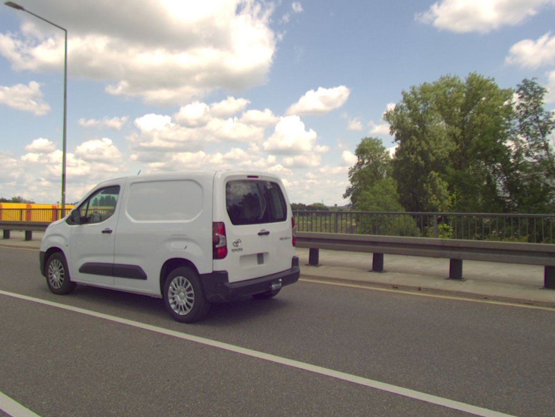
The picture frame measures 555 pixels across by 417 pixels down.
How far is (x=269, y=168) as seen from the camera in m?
4.82

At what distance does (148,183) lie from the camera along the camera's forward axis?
589cm

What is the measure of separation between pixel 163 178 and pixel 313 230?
215 cm

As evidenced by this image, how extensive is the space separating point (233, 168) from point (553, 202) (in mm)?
38666

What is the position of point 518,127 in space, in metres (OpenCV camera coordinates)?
(16.88, -5.55, 33.42)

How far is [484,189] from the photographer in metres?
37.6

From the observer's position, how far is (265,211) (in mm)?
4755

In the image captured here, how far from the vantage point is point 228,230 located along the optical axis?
496cm

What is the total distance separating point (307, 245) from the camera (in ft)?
15.5

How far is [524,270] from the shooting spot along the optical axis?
8885 mm

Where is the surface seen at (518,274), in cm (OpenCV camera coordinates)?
(415, 109, 835)

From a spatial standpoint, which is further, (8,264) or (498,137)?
(498,137)

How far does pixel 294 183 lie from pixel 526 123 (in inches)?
1362

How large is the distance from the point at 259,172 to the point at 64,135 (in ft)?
54.6

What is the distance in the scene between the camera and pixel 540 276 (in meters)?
8.07

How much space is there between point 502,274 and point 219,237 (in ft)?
18.8

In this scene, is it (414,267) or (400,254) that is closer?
(400,254)

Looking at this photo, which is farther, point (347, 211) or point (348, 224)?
point (347, 211)

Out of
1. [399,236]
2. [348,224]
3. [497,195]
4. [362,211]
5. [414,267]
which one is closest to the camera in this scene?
[348,224]

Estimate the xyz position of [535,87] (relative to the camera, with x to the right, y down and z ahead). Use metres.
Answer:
(18.61, -8.52, 34.41)

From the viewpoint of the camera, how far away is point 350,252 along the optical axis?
5314 millimetres

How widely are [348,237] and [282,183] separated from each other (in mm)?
1093

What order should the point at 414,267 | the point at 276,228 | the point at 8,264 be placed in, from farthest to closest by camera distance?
the point at 8,264 > the point at 414,267 > the point at 276,228
